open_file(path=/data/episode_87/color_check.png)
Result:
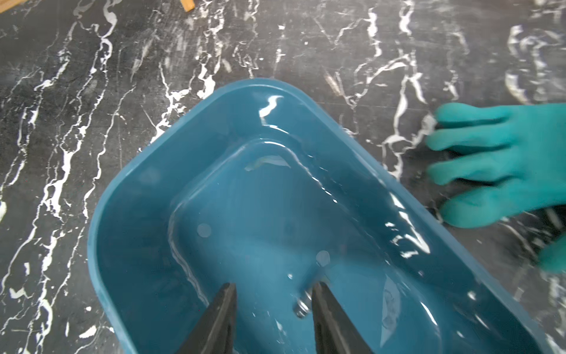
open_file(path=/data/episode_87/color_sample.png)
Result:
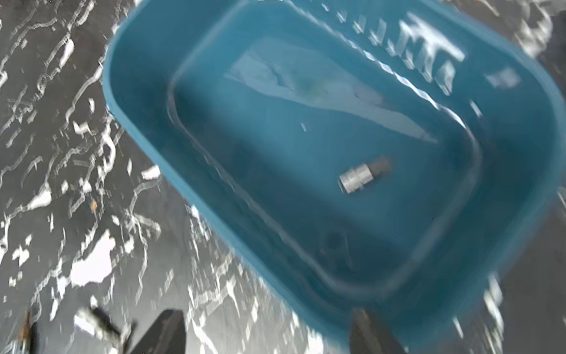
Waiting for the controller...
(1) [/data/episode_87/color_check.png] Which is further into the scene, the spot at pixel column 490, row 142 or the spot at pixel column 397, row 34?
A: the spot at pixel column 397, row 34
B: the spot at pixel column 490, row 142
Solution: A
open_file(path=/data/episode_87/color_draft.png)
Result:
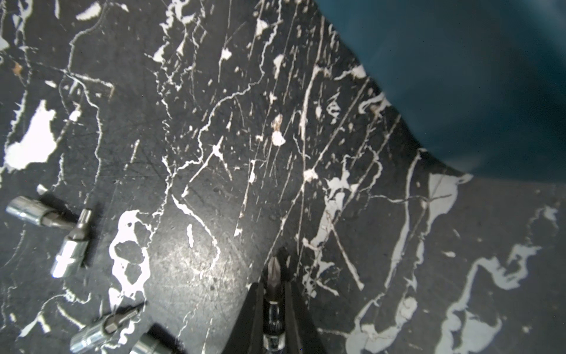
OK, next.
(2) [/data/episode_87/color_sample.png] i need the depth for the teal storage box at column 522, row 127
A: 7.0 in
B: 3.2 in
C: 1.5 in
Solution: A
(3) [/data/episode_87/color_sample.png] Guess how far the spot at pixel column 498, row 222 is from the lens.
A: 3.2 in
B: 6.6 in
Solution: B
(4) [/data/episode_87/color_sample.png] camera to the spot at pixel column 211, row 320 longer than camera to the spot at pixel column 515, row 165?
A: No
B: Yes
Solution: B
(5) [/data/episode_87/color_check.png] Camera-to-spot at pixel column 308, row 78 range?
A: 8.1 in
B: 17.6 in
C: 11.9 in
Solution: A
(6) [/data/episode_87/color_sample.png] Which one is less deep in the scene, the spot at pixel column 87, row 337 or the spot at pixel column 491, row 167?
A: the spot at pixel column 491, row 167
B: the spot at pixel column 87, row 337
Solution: A
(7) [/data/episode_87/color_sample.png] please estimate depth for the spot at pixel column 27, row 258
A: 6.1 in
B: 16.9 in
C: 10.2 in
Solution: C
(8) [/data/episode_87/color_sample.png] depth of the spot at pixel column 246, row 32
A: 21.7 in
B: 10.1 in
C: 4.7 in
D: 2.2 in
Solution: B
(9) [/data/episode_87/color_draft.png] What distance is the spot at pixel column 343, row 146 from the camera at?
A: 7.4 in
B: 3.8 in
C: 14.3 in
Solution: B
